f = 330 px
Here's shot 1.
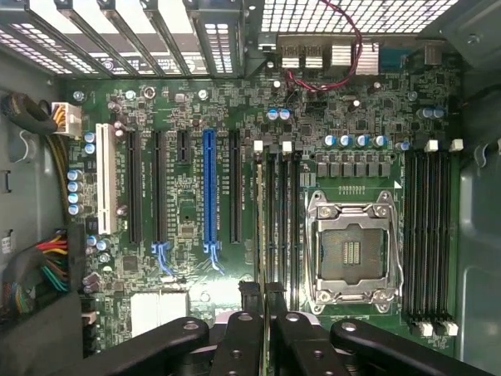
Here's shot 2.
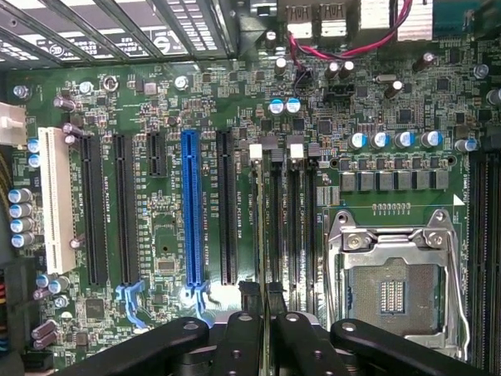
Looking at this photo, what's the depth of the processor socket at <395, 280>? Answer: Around 7.5 inches
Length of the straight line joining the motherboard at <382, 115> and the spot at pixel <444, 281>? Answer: Around 4.1 inches
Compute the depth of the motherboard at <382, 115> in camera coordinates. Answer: Around 7.4 inches
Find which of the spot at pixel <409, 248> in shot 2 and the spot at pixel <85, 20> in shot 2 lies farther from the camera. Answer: The spot at pixel <409, 248> in shot 2
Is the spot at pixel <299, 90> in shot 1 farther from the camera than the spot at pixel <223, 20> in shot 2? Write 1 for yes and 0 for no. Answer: 1
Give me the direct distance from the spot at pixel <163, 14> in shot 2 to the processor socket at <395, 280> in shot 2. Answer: Around 7.2 inches
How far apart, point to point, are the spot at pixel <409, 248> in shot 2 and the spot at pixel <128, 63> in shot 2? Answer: Around 7.7 inches
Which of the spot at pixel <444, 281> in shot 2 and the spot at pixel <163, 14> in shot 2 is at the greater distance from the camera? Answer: The spot at pixel <444, 281> in shot 2
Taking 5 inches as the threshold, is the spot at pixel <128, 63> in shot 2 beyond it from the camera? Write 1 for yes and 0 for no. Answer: 1
